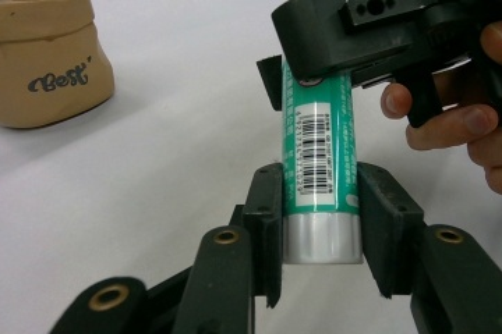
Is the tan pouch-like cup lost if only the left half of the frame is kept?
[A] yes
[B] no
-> B
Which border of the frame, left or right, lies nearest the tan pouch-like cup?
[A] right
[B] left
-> B
